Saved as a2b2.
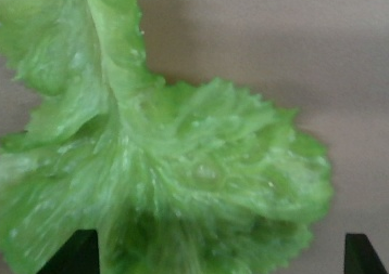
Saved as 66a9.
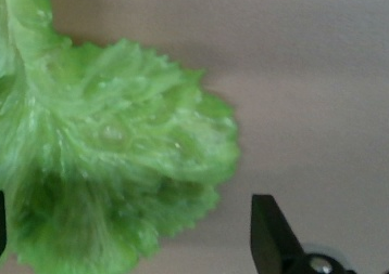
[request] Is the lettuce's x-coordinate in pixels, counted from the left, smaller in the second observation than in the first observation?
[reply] yes
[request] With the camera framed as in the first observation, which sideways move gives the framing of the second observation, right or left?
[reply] right
